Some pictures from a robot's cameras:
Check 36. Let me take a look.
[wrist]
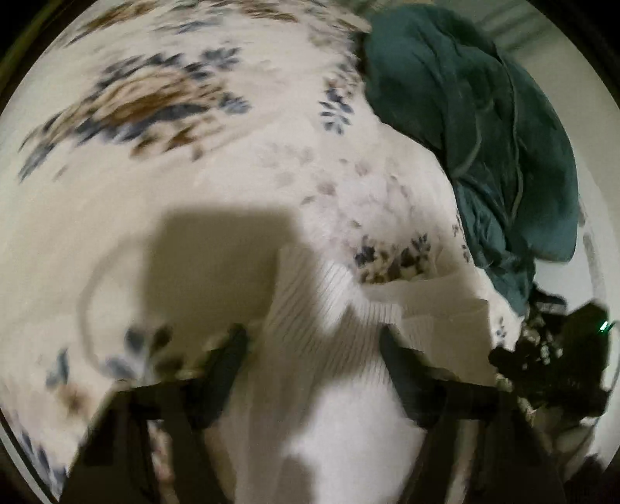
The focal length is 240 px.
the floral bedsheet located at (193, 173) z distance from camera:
15.6 cm
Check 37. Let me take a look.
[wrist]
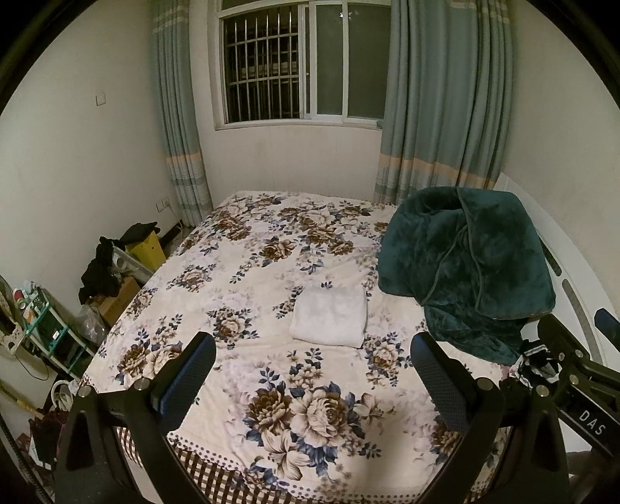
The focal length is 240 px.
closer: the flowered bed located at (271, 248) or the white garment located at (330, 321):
the white garment
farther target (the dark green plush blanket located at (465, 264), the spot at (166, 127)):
the spot at (166, 127)
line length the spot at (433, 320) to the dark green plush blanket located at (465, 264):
23.0 cm
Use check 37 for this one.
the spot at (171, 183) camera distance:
139.5 cm
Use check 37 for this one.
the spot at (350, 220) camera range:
107.9 cm
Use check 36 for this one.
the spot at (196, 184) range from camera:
15.6 cm
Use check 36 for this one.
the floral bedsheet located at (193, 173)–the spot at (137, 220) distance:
5.5 cm
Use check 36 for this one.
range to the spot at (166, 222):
13.9 cm
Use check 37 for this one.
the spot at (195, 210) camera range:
150.6 cm
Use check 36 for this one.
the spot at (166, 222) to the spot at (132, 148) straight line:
7.6 cm
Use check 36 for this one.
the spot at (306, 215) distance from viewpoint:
19.8 cm
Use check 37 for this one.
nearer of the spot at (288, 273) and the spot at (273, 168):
the spot at (288, 273)
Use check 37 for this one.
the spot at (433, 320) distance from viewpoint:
63.5 cm
